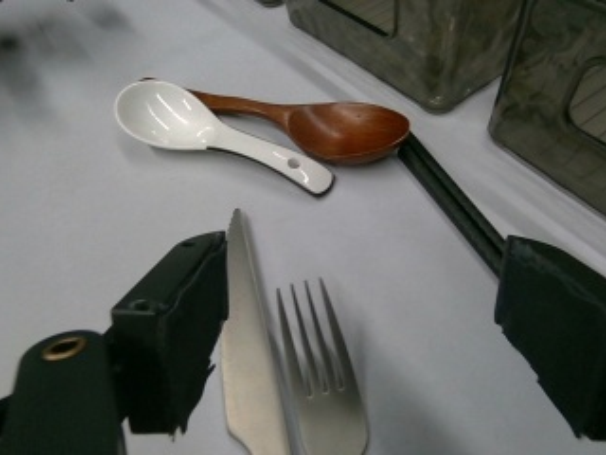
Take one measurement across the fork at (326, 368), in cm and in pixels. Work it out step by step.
Physical size ≈ 2.3 cm
Endpoints: (288, 379), (348, 363)
Size in the image = sqrt((348 - 288)^2 + (379 - 363)^2) = 62 px
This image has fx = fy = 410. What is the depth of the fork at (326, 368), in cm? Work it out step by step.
Distance = focal length * physical size / size in the image = 410 * 2.3 / 62 = 15.2 cm
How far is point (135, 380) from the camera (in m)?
0.07
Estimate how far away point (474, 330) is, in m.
0.15
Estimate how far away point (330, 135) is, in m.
0.20
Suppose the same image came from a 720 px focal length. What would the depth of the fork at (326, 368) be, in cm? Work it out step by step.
Distance = focal length * physical size / size in the image = 720 * 2.3 / 62 = 26.7 cm
